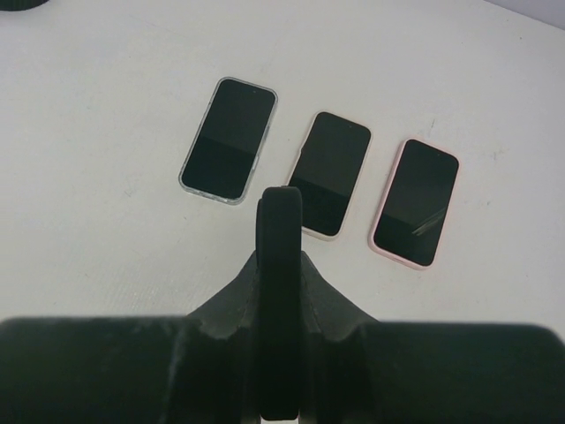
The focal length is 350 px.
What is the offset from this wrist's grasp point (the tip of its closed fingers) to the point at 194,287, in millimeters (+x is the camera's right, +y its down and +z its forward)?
(-88, 54, 198)

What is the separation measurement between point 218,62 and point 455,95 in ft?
1.025

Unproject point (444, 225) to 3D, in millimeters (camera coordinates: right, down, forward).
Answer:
(185, 11, 395)

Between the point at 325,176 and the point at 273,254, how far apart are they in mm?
291

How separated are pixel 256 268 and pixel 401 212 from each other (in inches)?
11.90

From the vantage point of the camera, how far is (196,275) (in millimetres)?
351

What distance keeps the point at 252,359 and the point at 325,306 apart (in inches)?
0.88

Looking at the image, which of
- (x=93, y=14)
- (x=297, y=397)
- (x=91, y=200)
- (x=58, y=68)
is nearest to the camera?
(x=297, y=397)

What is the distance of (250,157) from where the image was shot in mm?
386

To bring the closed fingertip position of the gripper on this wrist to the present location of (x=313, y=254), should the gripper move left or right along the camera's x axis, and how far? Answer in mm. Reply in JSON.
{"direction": "right", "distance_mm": 34}

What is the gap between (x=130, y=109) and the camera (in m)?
0.398

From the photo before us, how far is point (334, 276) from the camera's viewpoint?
36.4cm

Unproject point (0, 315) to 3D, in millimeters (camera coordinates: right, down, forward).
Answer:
(-267, 93, 322)

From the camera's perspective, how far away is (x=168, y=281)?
13.63 inches

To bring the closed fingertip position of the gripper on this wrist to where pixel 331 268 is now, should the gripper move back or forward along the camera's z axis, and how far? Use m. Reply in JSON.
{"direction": "forward", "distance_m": 0.217}

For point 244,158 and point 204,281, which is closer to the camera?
point 204,281

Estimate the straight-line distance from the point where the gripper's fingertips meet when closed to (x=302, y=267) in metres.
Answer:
0.032

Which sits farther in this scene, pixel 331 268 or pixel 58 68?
pixel 58 68

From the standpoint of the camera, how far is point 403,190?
0.391 m

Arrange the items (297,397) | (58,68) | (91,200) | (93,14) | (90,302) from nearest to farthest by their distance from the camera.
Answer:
(297,397), (90,302), (91,200), (58,68), (93,14)

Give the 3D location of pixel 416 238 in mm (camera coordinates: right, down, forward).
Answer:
(145, 24, 375)

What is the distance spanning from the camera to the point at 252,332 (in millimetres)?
86

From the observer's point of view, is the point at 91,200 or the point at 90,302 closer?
the point at 90,302

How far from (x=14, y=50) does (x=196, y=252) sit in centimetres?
33.1

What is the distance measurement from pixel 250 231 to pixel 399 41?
33.8cm

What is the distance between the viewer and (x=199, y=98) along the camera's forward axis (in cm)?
41.2

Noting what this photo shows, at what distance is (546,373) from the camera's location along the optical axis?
0.101 ft
